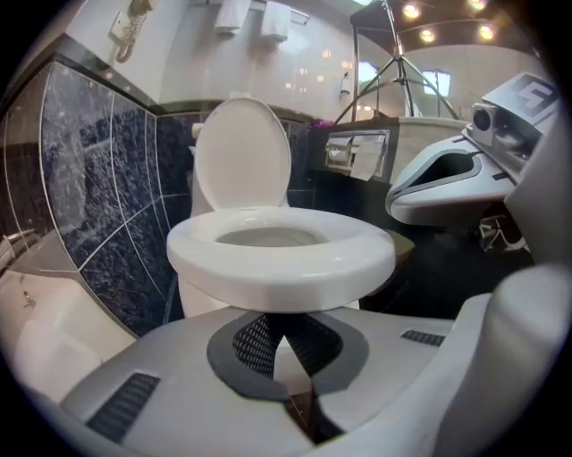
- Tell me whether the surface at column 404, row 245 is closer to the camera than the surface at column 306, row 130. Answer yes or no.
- yes
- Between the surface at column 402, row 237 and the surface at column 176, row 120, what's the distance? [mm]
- 1314mm
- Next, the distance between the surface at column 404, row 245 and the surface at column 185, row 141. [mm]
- 1259mm
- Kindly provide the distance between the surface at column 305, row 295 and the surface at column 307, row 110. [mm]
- 937mm
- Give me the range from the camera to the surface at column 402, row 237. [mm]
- 614mm
